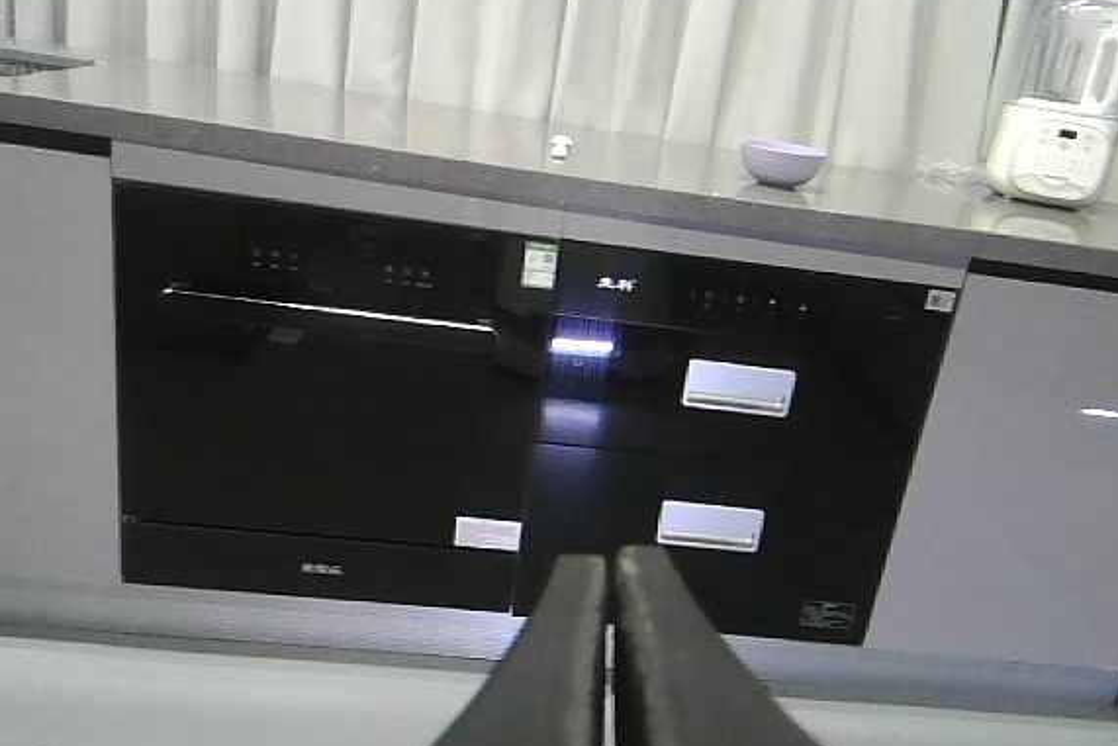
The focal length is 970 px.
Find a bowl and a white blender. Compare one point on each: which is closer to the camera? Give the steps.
Bowl: at (776, 163), depth ≈ 143.7 cm
White blender: at (1054, 143), depth ≈ 170.5 cm
Comparison: 143.7 < 170.5
Closer to the camera: bowl
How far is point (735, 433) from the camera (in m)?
1.47
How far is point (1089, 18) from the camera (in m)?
1.73
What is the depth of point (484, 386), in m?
1.41
